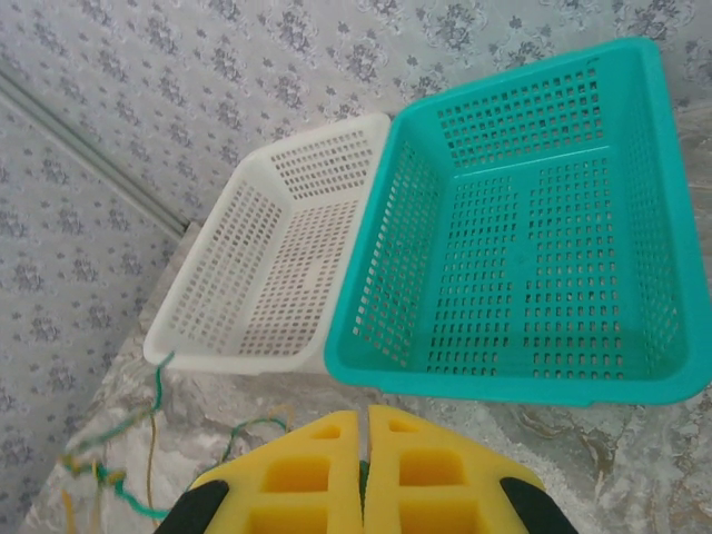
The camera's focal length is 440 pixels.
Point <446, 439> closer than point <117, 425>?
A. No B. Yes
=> B.
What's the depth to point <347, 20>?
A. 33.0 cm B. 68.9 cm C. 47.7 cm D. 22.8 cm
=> C.
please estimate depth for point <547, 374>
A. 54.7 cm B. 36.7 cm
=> B.
